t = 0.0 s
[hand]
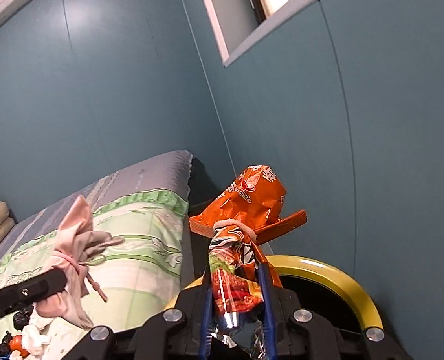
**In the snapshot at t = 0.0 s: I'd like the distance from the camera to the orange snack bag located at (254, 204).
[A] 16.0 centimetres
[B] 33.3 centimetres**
A

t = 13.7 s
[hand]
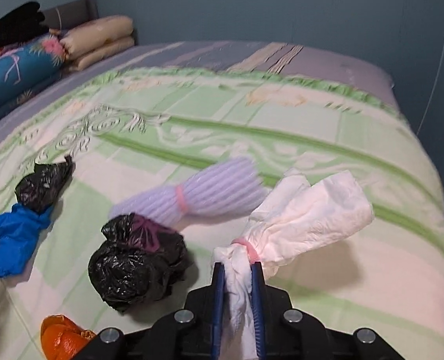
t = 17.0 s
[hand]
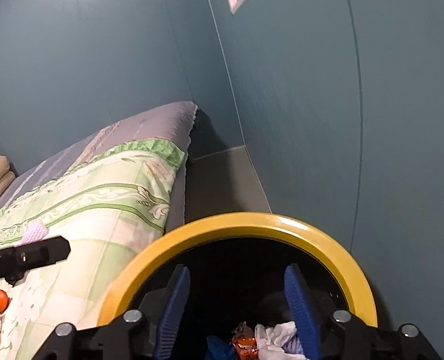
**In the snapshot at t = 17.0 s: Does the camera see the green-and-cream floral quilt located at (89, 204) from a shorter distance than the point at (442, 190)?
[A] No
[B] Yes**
A

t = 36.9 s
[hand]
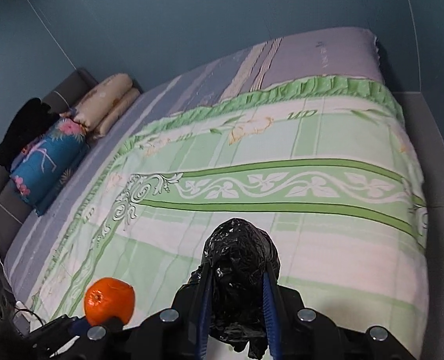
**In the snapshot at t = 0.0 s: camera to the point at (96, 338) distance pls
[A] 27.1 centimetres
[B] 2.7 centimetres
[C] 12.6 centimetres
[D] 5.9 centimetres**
D

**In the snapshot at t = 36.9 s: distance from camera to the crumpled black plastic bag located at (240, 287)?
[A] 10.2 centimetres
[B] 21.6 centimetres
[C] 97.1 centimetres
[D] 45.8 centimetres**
A

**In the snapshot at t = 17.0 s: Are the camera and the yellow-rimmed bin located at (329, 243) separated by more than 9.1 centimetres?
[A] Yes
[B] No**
A

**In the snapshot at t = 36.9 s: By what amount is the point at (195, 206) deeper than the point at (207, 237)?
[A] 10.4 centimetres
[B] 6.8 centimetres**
B

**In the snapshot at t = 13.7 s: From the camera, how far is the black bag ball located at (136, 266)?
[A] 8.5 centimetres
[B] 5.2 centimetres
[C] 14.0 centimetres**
C

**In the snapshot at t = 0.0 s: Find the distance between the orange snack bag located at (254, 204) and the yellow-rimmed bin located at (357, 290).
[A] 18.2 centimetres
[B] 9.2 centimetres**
A

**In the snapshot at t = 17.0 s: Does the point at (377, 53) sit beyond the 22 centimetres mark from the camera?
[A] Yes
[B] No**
B

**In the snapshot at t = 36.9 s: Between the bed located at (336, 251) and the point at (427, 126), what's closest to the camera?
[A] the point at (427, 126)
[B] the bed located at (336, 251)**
B

